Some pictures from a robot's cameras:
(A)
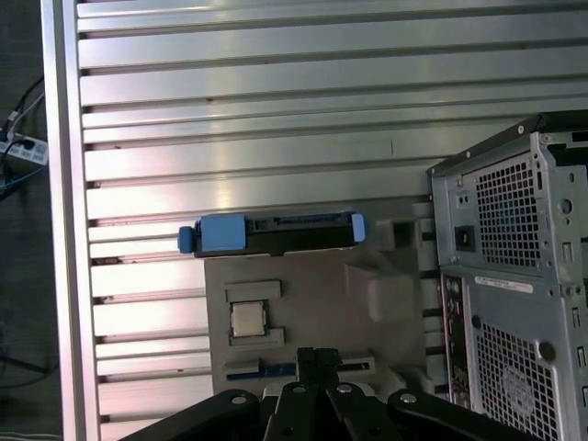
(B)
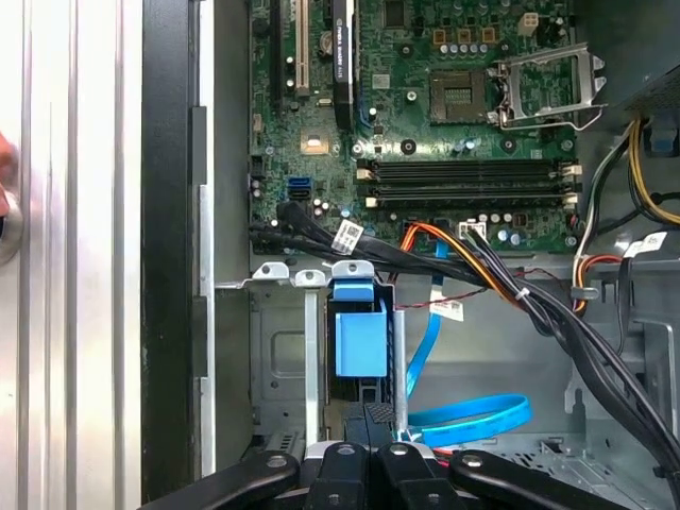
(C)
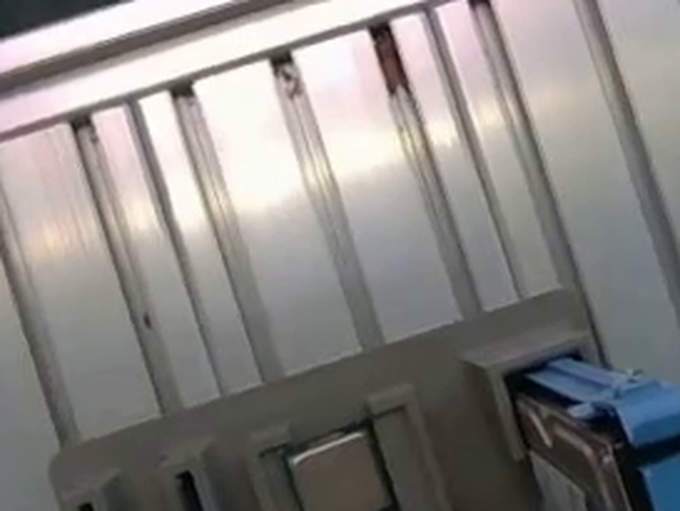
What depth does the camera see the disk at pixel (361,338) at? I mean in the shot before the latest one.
About 6.8 inches.
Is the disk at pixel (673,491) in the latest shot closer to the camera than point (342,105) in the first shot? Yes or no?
Yes.
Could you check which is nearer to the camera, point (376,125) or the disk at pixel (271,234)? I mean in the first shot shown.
The disk at pixel (271,234).
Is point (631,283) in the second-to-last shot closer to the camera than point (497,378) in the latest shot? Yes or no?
Yes.
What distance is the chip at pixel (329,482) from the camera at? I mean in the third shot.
About 14.1 inches.
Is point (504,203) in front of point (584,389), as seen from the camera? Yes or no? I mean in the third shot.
No.
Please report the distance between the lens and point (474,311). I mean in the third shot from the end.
About 12.1 inches.
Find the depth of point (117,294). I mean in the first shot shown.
About 14.7 inches.
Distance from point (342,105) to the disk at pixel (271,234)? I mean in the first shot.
About 8.7 inches.
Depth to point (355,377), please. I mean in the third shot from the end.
About 14.3 inches.
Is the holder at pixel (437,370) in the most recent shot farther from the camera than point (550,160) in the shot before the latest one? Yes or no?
Yes.
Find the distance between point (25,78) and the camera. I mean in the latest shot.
About 15.1 inches.
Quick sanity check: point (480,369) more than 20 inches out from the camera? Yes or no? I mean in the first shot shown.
No.
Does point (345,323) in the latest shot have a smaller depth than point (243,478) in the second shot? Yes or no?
No.
